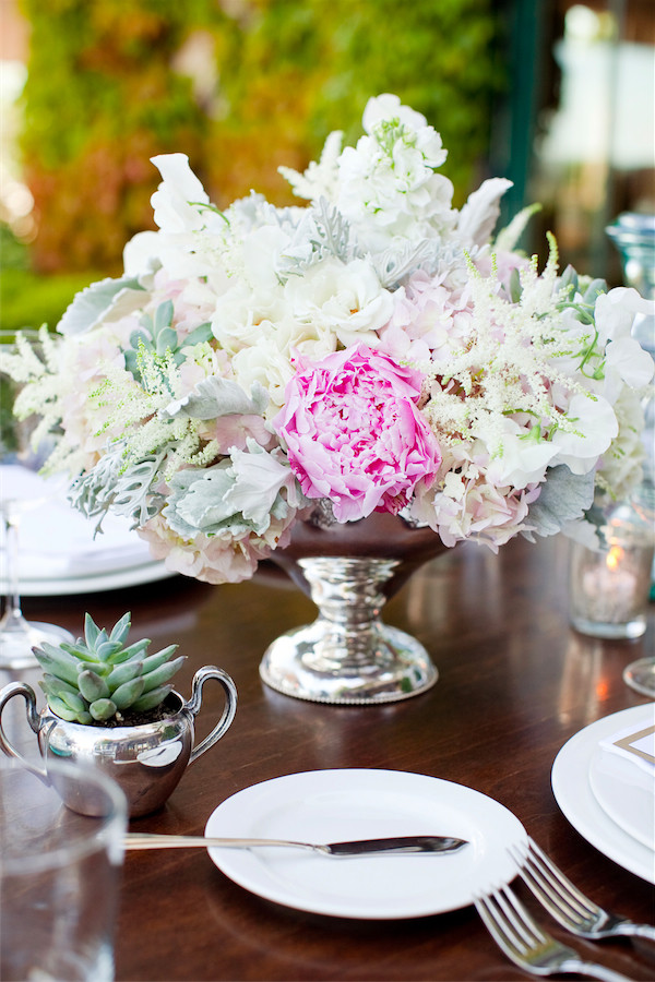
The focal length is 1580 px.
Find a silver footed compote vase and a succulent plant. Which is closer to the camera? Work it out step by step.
Silver footed compote vase: pixel (352, 611), depth ~ 112.3 cm
Succulent plant: pixel (105, 673), depth ~ 89.2 cm
Comparison: 89.2 < 112.3
Answer: succulent plant
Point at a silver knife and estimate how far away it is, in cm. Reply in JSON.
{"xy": [324, 849], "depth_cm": 85.0}
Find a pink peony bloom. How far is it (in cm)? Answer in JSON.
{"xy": [358, 433], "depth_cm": 95.0}
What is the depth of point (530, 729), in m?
1.054
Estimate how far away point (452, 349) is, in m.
0.973
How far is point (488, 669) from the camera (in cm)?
116.2
